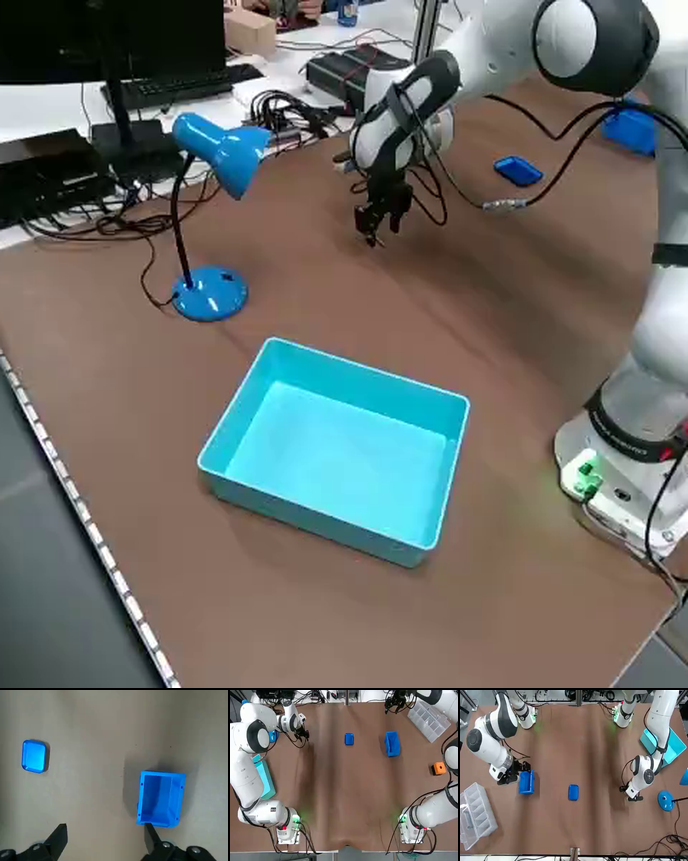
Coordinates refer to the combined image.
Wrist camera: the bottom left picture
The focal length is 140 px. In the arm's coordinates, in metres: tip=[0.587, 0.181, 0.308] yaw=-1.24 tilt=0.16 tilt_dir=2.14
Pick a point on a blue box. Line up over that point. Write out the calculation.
Blue box: at (160, 798)
Where the gripper would land: (126, 778)
Offset right in the image ≈ 0.109 m
Offset up in the image ≈ -0.063 m
Image right, in the arm's axes = (cos(yaw), sin(yaw)) = (cos(-1.24), sin(-1.24)) = (0.325, -0.946)
Image up, in the arm's axes = (-sin(yaw), cos(yaw)) = (0.946, 0.325)
Move = offset right × image right + offset up × image up = 0.109 × (0.325, -0.946) + (-0.063) × (0.946, 0.325) = (-0.024, -0.124) m
New position = tip + move = (0.587, 0.181) + (-0.024, -0.124) = (0.563, 0.057) m
Length of the move = √((-0.024)² + (-0.124)²) = 0.126 m
Lined up before moving (within 0.02 m)? 0.126 ≥ 0.02, so no
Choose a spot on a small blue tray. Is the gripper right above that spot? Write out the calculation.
Small blue tray: at (34, 756)
Where the gripper would land: (126, 778)
Offset right in the image ≈ -0.323 m
Offset up in the image ≈ 0.073 m
Image right, in the arm's axes = (cos(yaw), sin(yaw)) = (cos(-1.24), sin(-1.24)) = (0.325, -0.946)
Image up, in the arm's axes = (-sin(yaw), cos(yaw)) = (0.946, 0.325)
Move = offset right × image right + offset up × image up = -0.323 × (0.325, -0.946) + 0.073 × (0.946, 0.325) = (-0.036, 0.329) m
New position = tip + move = (0.587, 0.181) + (-0.036, 0.329) = (0.551, 0.510) m
Length of the move = √((-0.036)² + 0.329²) = 0.331 m
Lined up (within 0.02 m)? 0.331 ≥ 0.02, so no
